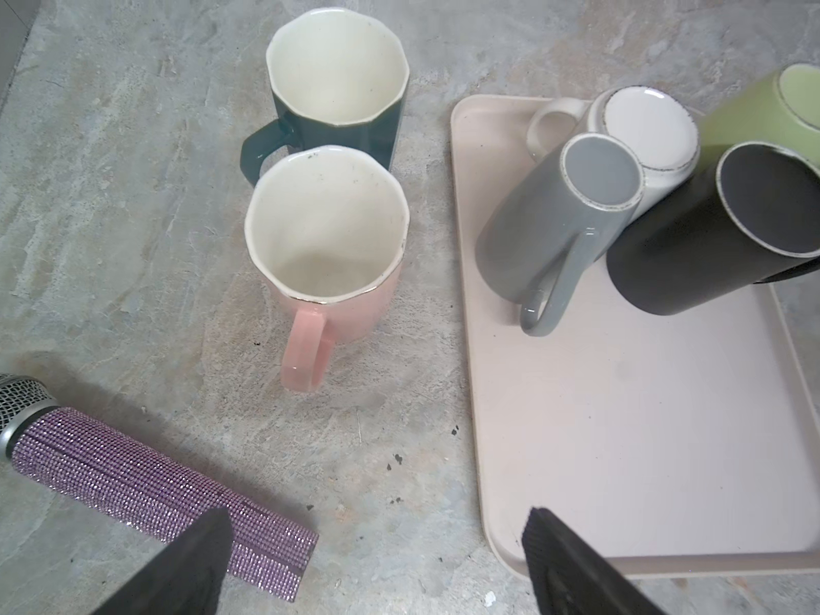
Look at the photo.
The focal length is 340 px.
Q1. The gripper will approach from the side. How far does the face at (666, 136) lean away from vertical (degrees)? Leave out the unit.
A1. 89

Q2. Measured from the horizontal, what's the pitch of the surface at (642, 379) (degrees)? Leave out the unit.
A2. 1

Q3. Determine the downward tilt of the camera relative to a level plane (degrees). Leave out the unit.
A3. 68

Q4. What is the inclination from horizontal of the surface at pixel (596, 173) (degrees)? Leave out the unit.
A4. 2

